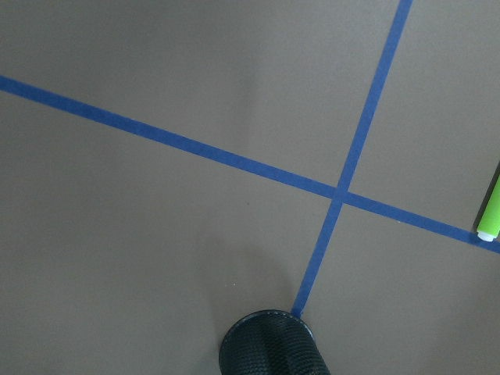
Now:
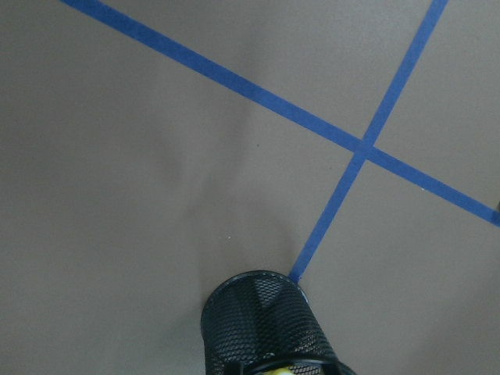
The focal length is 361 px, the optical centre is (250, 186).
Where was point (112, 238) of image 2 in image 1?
[136, 296]
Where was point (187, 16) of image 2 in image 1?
[177, 111]
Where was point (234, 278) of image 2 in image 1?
[244, 319]
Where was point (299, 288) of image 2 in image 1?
[302, 322]
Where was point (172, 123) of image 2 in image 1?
[175, 196]
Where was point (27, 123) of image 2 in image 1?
[61, 211]
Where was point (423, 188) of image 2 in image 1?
[399, 221]
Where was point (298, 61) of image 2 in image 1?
[272, 131]
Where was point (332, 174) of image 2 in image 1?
[315, 219]
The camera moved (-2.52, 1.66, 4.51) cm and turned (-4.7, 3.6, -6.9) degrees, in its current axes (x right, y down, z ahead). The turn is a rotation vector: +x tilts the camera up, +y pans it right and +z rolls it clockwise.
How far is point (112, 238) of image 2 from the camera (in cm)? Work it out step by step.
Match in image 1: (136, 296)
Lens distortion: small
Corrected for the turn = (136, 296) rotated by (4.7, -3.6, 6.9) degrees = (102, 251)
Shift in y = 251 − 238 = 13 px
Pixels from centre = 251 − 186 = 65 px
Depth = (focal length × move down − pixels from centre × move ahead) ÷ shift = (361 × 1.66 − 65 × 4.51) ÷ 13 = (599.26 − 293.15) ÷ 13 = 306.11 ÷ 13 = 23.5 cm
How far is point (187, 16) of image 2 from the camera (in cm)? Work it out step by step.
Match in image 1: (177, 111)
Lens distortion: small
Corrected for the turn = (177, 111) rotated by (4.7, -3.6, 6.9) degrees = (163, 68)
Shift in y = 68 − 16 = 52 px
Pixels from centre = 68 − 186 = -118 px
Depth = (focal length × move down − pixels from centre × move ahead) ÷ shift = (361 × 1.66 − (-118) × 4.51) ÷ 52 = (599.26 − (-532.18)) ÷ 52 = 1131.44 ÷ 52 = 21.8 cm
